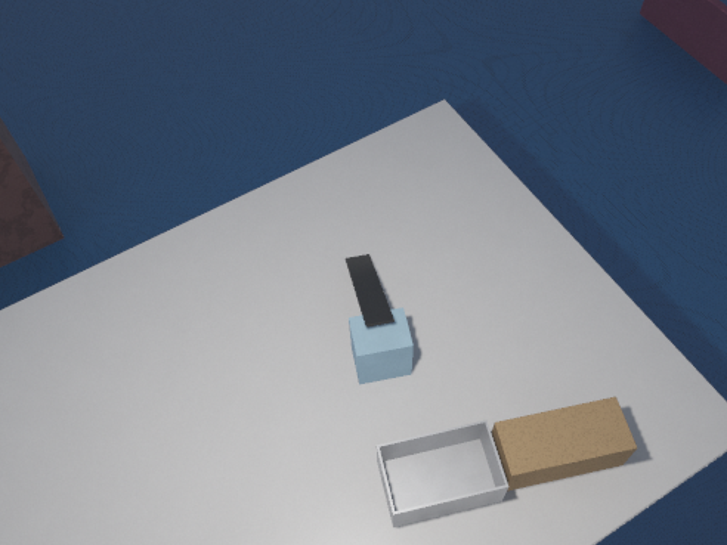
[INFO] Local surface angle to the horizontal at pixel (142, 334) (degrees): 0°
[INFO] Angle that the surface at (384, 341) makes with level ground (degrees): 1°
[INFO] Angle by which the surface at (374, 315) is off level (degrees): 30°
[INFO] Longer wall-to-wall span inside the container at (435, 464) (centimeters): 16 cm
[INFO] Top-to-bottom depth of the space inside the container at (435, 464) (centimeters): 7 cm
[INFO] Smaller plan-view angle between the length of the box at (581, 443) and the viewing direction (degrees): 81°
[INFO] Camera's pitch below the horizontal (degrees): 58°
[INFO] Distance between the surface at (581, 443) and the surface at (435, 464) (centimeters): 22 cm
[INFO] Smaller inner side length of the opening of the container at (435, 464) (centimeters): 9 cm
